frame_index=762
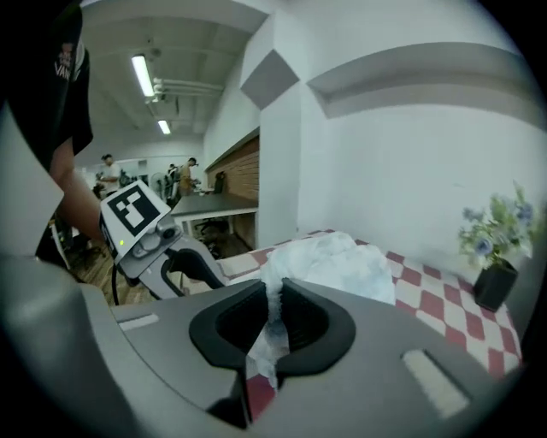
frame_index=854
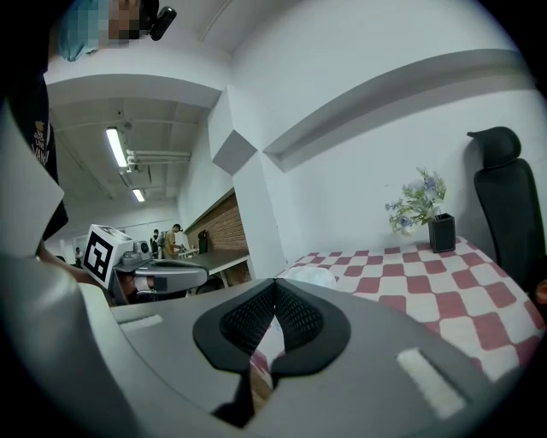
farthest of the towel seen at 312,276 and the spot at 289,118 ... the spot at 289,118
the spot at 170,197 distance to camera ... 442 centimetres
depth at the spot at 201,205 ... 212 centimetres
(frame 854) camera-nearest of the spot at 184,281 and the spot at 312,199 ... the spot at 184,281
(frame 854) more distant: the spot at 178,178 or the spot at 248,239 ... the spot at 178,178
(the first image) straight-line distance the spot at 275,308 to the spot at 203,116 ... 504 centimetres
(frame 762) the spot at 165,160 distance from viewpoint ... 384 centimetres
